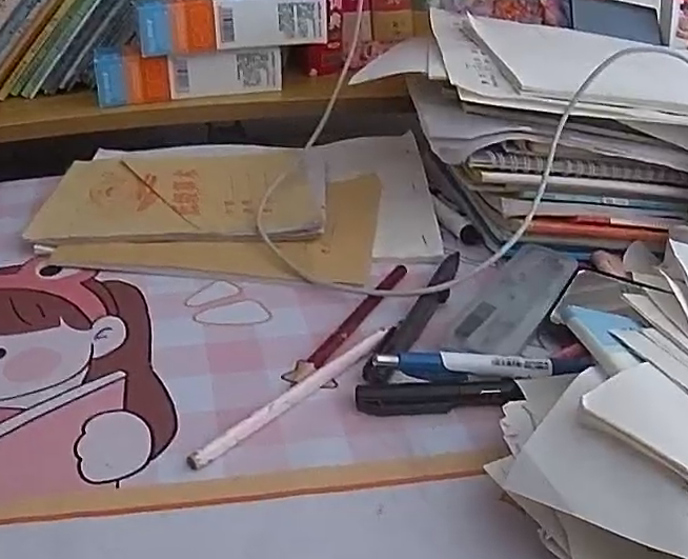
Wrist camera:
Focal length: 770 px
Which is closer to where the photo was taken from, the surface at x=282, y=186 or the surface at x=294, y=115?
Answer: surface at x=282, y=186
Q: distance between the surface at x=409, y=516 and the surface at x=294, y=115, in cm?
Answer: 39.2
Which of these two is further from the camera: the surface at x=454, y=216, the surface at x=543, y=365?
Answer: surface at x=454, y=216
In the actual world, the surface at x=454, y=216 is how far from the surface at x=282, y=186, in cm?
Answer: 11.4
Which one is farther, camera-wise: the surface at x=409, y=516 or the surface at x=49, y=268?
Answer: surface at x=49, y=268
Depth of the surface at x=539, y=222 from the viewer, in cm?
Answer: 45.0
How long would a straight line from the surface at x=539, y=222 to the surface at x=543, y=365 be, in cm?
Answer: 12.2
